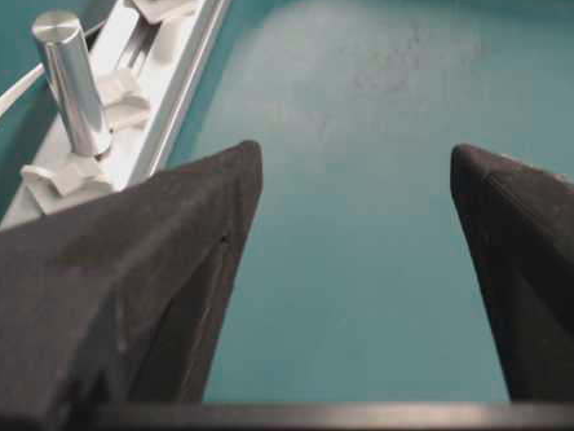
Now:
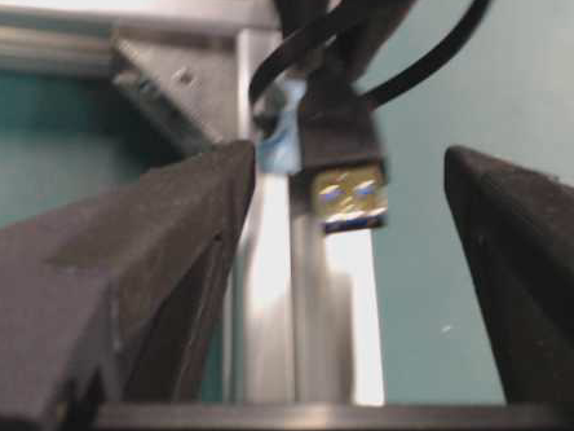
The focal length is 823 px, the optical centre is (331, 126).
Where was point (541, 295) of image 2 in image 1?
on the gripper
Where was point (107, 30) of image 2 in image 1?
out of view
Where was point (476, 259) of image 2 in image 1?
on the gripper
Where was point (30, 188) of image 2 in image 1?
out of view
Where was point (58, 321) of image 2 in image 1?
on the gripper
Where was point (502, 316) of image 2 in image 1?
on the gripper
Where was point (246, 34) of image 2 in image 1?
out of view
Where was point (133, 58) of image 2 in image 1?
out of view
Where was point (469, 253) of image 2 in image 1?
on the gripper
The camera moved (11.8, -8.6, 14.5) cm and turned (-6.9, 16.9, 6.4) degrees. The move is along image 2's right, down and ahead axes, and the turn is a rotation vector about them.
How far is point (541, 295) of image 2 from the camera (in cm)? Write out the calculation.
Match in image 1: it moves with the camera, so can't triangulate
Estimated depth ≈ 10.4 cm
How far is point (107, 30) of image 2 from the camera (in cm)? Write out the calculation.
Match in image 1: out of view, so can't triangulate
Estimated depth ≈ 20.3 cm
